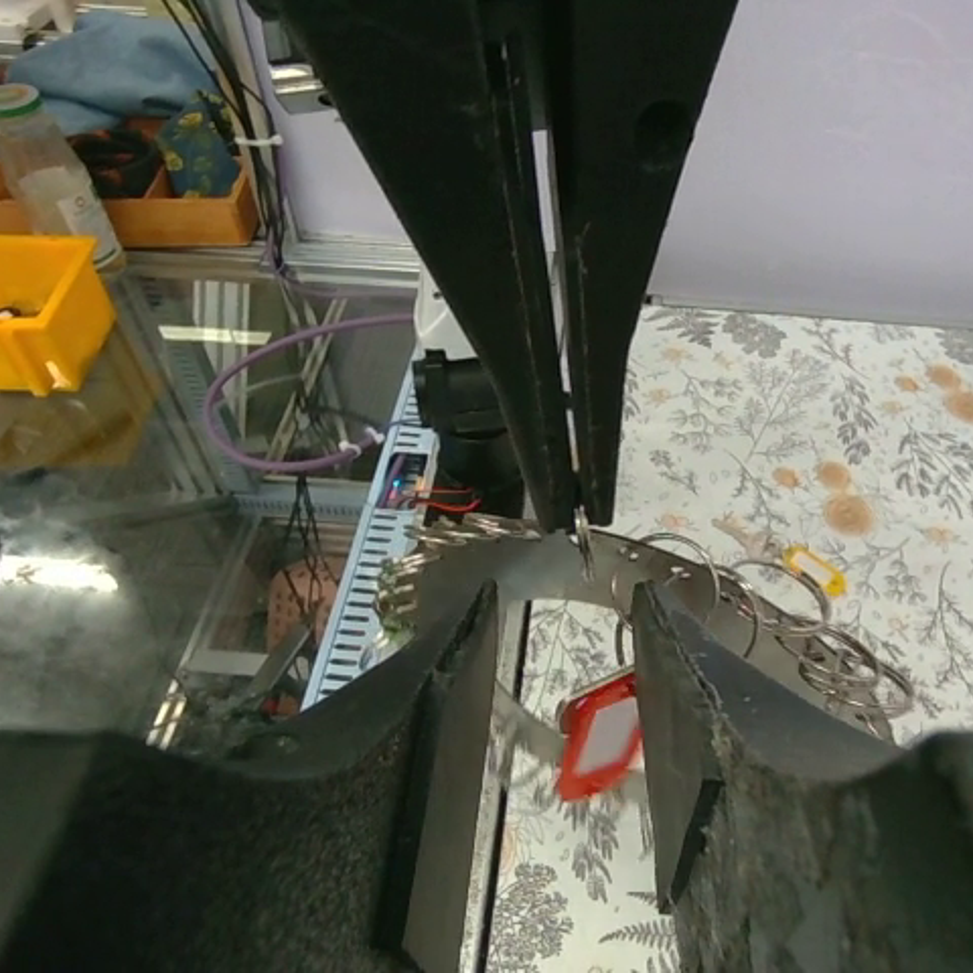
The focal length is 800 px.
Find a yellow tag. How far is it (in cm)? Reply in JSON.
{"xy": [799, 558], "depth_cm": 57.5}
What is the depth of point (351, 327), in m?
0.738
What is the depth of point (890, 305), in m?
0.827
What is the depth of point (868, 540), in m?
0.592
